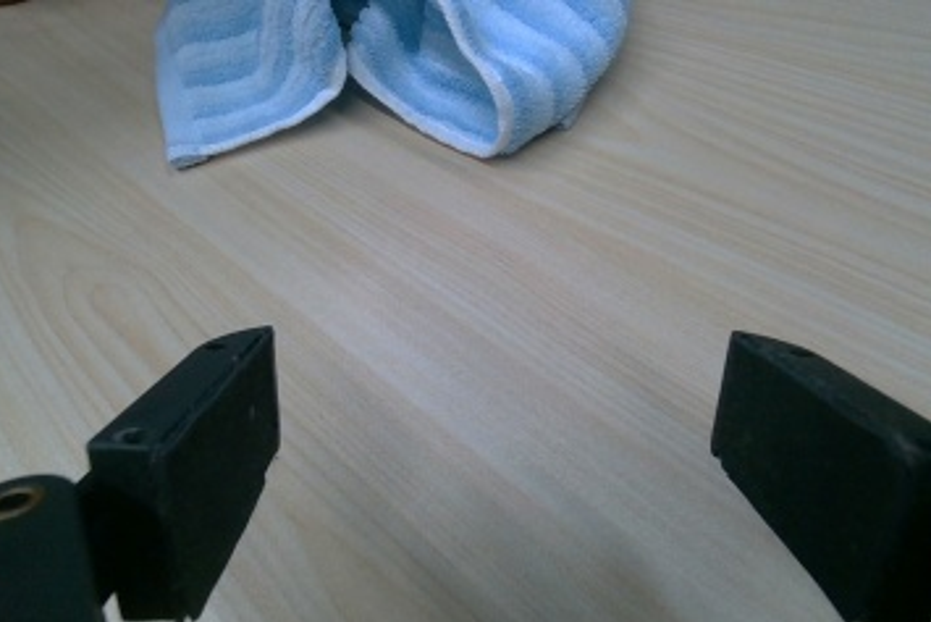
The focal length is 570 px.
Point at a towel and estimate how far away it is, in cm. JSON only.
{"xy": [483, 69], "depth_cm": 18.9}
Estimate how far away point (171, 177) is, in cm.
20.8
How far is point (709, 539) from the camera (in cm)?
12.3
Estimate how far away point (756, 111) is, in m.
0.211
